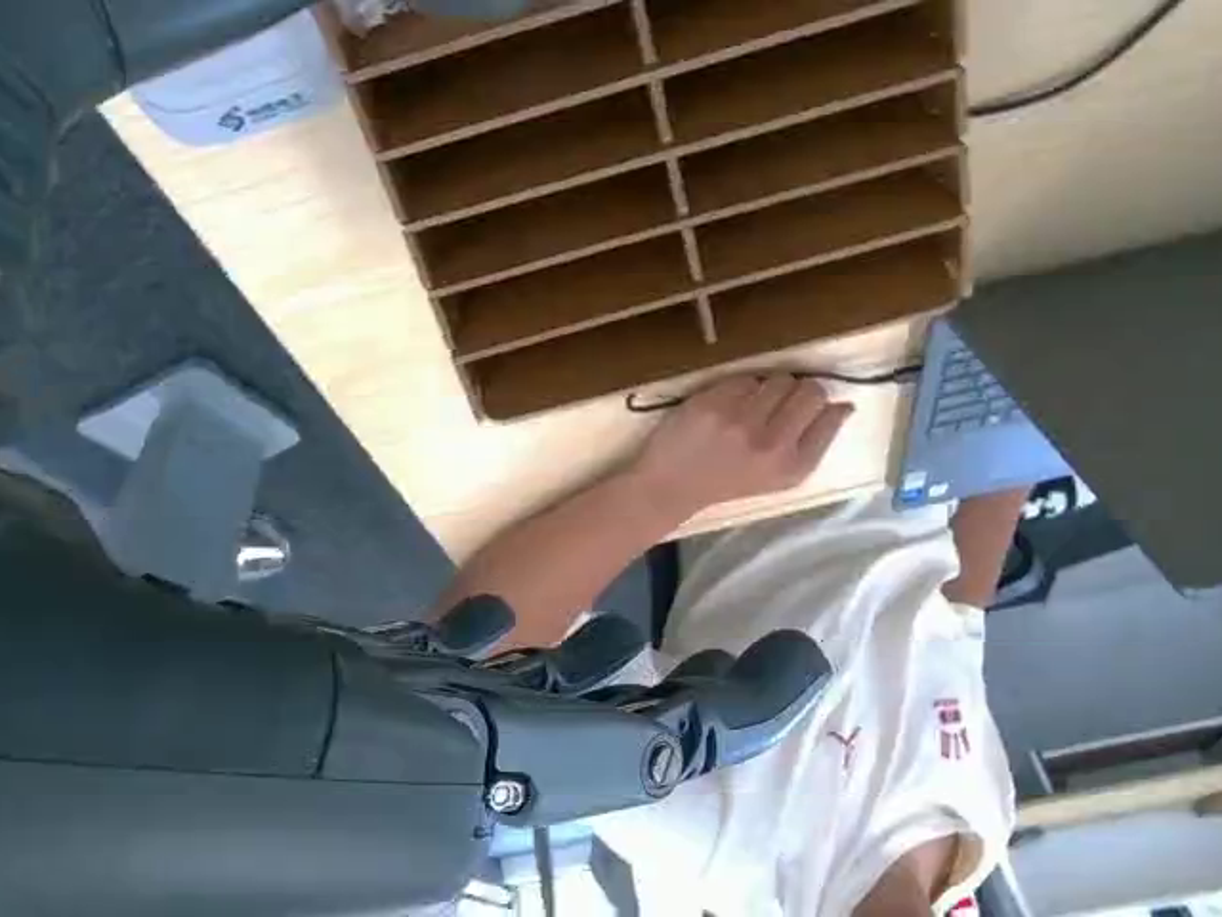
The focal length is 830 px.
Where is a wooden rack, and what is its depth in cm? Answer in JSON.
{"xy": [747, 228], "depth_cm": 32.5}
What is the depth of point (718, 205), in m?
0.299
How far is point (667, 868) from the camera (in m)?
0.700
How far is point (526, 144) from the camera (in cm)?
30.8
